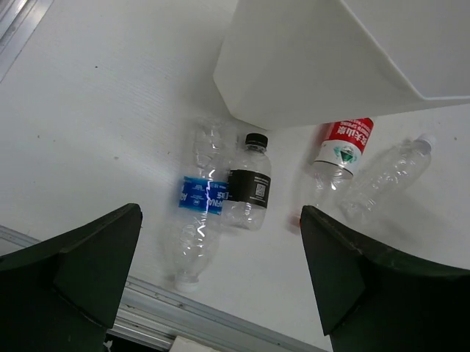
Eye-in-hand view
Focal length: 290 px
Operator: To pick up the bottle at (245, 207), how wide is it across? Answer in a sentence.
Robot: The bottle at (245, 207) measures 56 millimeters across.
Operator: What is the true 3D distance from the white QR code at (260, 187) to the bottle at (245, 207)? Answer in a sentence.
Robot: A straight line from the white QR code at (260, 187) to the bottle at (245, 207) would be 33 millimeters long.
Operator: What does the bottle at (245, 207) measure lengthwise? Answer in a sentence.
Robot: The true length of the bottle at (245, 207), not its pixel size, is 133 millimeters.
